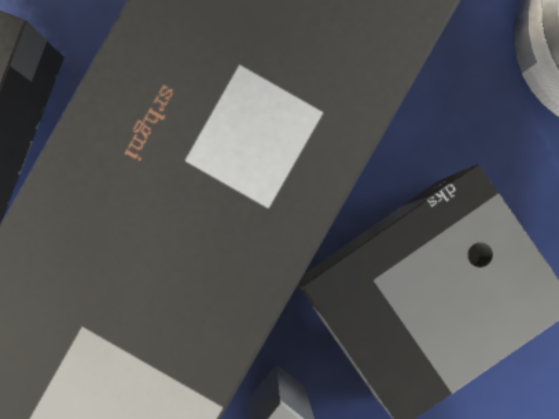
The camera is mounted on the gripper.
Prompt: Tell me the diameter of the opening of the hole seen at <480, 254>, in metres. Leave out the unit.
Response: 0.009

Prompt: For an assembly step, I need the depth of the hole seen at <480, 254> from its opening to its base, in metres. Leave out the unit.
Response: 0.014

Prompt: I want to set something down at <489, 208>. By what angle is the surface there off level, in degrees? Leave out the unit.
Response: 0

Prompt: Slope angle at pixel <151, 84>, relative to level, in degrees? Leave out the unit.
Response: 0

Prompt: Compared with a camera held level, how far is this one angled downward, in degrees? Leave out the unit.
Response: 85

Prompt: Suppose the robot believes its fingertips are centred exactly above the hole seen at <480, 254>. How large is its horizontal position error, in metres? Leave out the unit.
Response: 0.094

